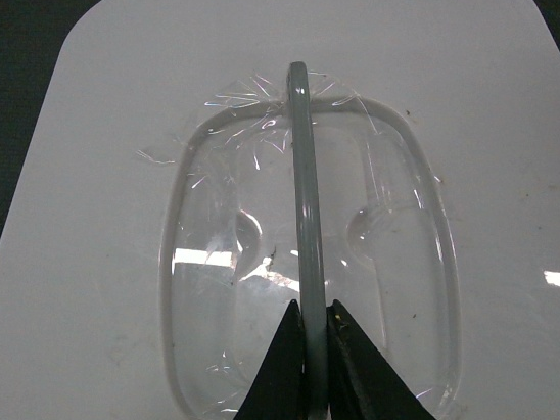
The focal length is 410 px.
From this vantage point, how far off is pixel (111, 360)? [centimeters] 13.4
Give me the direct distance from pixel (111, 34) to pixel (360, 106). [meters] 0.121
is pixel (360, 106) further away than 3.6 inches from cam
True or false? true
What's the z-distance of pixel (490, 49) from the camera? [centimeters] 17.5
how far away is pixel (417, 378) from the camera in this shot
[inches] 4.6
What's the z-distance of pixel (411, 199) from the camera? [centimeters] 14.2
